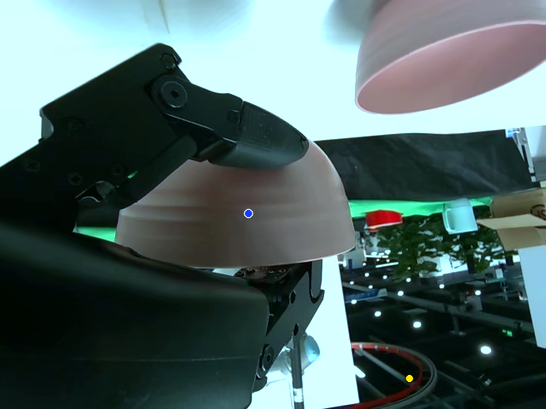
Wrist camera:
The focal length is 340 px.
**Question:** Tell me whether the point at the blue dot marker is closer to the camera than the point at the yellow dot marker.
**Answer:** yes

